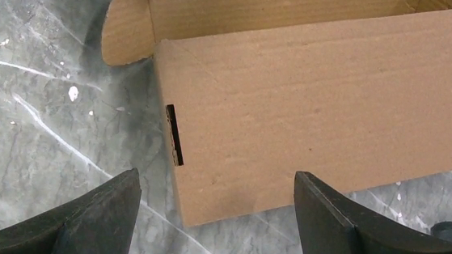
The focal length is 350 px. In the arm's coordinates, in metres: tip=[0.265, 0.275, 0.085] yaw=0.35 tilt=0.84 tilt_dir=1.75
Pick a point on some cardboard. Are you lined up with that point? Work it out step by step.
Cardboard: pixel (318, 50)
Spot straight below the gripper: (209, 173)
Offset right in the picture ≈ 0.057 m
Offset up in the picture ≈ 0.062 m
Picture right, in the arm's axes = (cos(yaw), sin(yaw)) = (cos(0.35), sin(0.35)) = (0.939, 0.343)
Picture up, in the arm's axes = (-sin(yaw), cos(yaw)) = (-0.343, 0.939)
Move = offset right × picture right + offset up × picture up = 0.057 × (0.939, 0.343) + 0.062 × (-0.343, 0.939) = (0.032, 0.078) m
Goal = tip + move = (0.265, 0.275) + (0.032, 0.078) = (0.297, 0.353) m
Length of the move = √(0.032² + 0.078²) = 0.084 m
Lined up (within 0.02 m)? 0.084 ≥ 0.02, so no
